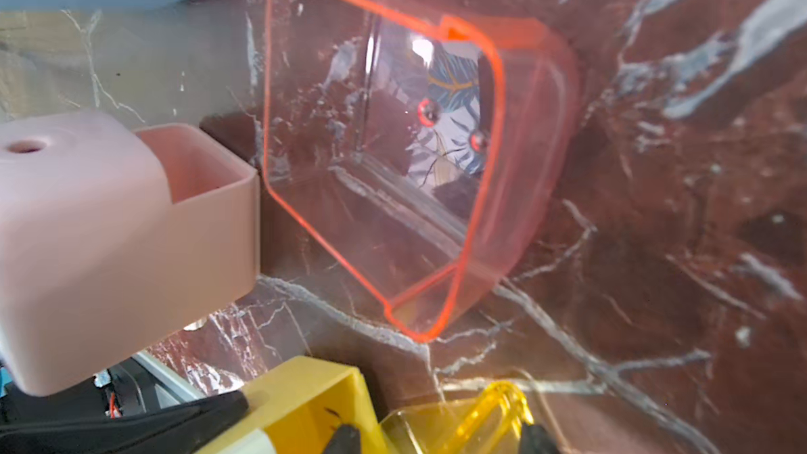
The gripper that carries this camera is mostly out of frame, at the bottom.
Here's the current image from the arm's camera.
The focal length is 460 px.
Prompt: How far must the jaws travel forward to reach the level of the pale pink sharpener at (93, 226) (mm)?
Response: 44

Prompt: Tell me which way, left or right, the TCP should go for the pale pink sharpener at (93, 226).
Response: left

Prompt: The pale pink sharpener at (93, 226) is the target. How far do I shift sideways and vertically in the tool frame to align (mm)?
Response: left by 95; up by 23

